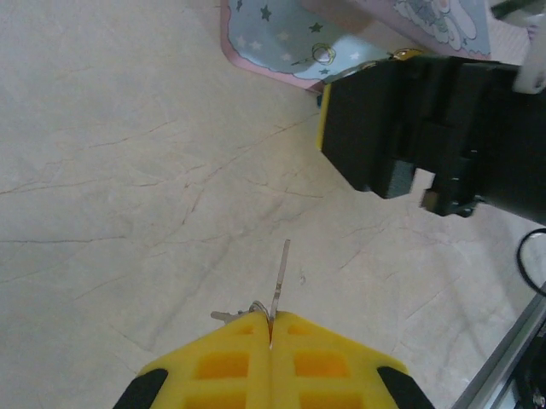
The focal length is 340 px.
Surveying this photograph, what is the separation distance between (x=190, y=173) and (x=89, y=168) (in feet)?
0.152

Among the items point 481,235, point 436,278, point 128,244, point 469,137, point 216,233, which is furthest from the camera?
point 481,235

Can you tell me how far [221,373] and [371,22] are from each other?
162mm

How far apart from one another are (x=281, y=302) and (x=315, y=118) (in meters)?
0.123

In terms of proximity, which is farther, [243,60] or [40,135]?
[243,60]

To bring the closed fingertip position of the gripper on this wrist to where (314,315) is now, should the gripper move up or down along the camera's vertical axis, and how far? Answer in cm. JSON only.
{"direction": "down", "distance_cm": 3.3}

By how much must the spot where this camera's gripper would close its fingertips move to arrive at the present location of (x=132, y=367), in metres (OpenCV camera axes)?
(-0.059, 0.035, 0.051)

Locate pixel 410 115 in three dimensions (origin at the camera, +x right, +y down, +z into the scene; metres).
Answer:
(0.062, -0.039, 0.144)

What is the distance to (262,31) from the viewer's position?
0.552ft

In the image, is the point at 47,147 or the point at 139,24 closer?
the point at 47,147

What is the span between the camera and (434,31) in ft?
0.605

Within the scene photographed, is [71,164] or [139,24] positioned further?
[139,24]

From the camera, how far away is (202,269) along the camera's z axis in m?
0.168

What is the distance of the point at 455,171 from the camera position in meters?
0.128

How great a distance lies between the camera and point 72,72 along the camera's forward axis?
0.474ft

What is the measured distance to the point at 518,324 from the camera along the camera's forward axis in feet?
1.243

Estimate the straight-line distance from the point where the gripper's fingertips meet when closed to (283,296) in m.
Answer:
0.104

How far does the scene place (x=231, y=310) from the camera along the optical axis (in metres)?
0.174

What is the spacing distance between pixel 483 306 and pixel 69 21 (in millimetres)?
403

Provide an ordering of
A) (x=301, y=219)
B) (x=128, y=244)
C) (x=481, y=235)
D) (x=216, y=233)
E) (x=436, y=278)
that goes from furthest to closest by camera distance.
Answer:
(x=481, y=235)
(x=436, y=278)
(x=301, y=219)
(x=216, y=233)
(x=128, y=244)

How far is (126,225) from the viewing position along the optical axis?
0.492 feet

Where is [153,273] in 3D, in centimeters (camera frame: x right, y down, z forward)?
(-5.3, 3.1, 15.4)

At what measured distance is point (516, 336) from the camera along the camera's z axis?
14.63 inches

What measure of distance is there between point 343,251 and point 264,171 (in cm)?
8.0

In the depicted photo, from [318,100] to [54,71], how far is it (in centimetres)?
15.5

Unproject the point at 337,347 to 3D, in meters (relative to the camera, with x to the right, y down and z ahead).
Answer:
(0.015, 0.030, 0.071)

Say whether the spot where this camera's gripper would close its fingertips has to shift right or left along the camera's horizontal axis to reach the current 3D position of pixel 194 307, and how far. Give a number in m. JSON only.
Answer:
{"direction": "left", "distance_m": 0.037}
